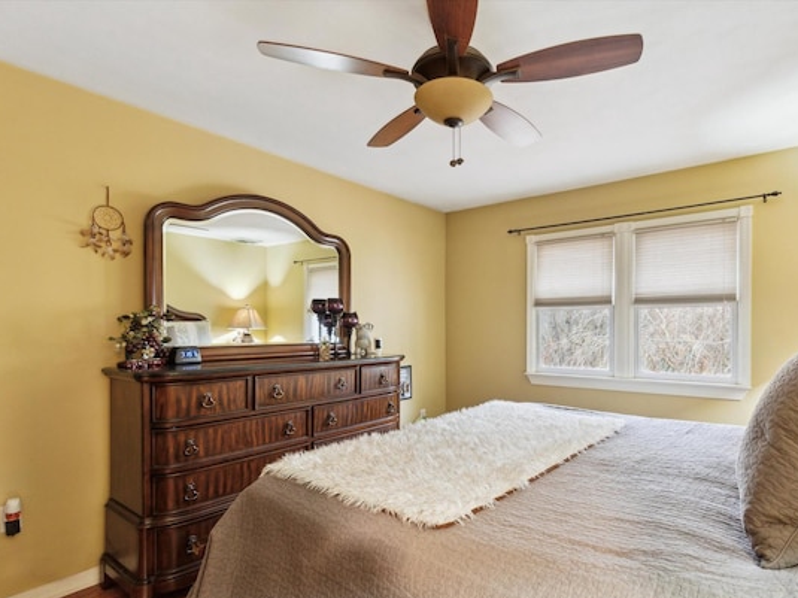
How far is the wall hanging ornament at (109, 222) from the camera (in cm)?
231.6
